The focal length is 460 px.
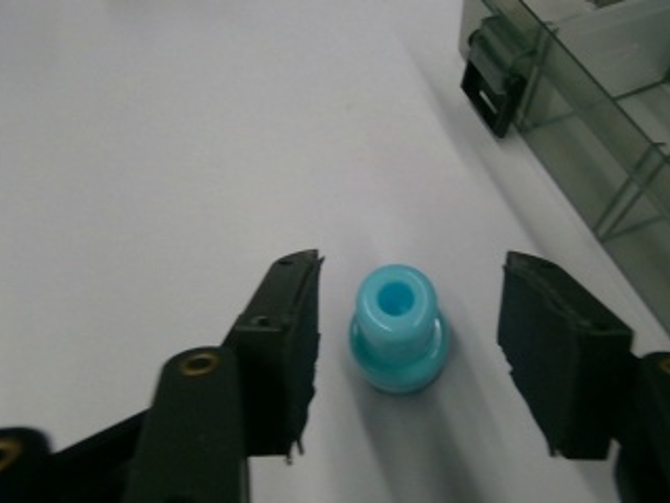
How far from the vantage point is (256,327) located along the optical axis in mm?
68

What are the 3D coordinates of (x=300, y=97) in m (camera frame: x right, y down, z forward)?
(-0.013, -0.061, 0.182)

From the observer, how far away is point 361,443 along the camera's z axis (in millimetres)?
119

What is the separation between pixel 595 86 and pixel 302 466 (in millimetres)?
123

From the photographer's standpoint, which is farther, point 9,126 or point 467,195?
point 9,126

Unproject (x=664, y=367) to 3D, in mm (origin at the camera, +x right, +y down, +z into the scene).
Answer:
(47, 17, 61)

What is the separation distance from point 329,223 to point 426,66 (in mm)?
82

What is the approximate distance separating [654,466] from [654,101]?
0.150 meters

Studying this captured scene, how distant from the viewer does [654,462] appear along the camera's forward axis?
5.8cm

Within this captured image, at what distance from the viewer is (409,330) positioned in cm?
9.4

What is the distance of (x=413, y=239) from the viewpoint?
145 millimetres

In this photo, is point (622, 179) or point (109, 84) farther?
point (109, 84)

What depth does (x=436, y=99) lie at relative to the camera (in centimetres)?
17.3

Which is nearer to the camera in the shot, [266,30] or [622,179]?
[622,179]

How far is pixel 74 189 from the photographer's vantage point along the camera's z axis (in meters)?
0.174

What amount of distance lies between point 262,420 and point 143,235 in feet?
0.357

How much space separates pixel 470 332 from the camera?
0.422 feet

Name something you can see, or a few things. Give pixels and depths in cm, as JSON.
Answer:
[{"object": "table", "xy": [114, 158], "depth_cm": 17.9}, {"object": "blue peg", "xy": [398, 327], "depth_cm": 9.4}]
